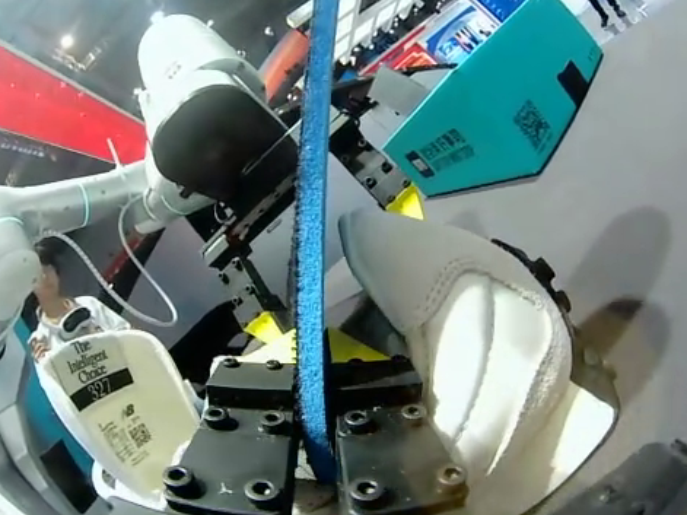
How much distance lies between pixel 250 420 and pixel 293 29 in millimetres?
7185

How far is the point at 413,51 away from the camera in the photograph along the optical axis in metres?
5.848

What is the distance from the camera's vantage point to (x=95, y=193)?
0.456m

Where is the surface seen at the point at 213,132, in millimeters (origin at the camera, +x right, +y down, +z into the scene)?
(-68, -65, 143)

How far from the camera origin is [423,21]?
584.0 centimetres

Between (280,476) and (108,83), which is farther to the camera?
(108,83)

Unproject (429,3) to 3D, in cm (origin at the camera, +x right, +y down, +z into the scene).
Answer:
(237.0, -617.9, 558.2)

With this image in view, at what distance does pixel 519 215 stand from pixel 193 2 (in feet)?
19.997

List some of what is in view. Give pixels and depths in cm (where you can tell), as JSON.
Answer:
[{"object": "tongue", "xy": [117, 393], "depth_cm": 10.3}, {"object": "shoe", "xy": [483, 336]}, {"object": "insole", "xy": [315, 174], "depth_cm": 7.3}]

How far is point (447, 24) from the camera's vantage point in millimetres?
5466

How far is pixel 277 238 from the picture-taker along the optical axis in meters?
0.189

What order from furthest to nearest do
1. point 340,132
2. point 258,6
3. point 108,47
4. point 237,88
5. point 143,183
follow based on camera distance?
point 258,6 > point 108,47 > point 143,183 > point 340,132 > point 237,88

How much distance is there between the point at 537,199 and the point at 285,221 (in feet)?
0.754

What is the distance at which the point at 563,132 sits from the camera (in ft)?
0.882

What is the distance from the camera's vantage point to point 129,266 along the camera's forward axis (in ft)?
8.681

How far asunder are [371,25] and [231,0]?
3464mm

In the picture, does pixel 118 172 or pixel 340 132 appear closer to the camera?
pixel 340 132

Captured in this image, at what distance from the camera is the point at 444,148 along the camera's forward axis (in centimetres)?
40.1
